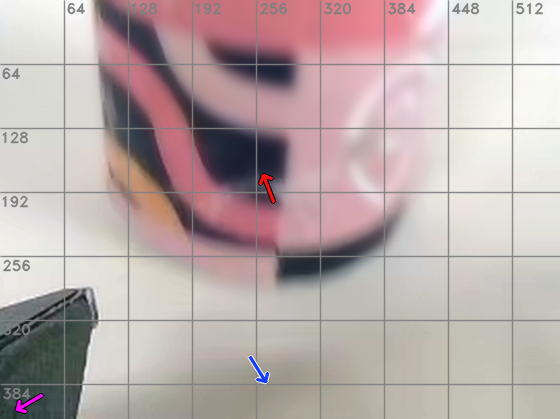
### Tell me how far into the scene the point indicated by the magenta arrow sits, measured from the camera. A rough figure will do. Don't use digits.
seventy-eight millimetres

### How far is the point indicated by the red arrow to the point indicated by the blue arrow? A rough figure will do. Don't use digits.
thirty-six millimetres

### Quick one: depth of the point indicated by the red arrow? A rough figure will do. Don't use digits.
one hundred thirty-eight millimetres

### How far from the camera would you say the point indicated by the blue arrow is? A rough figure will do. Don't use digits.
one hundred twenty-five millimetres

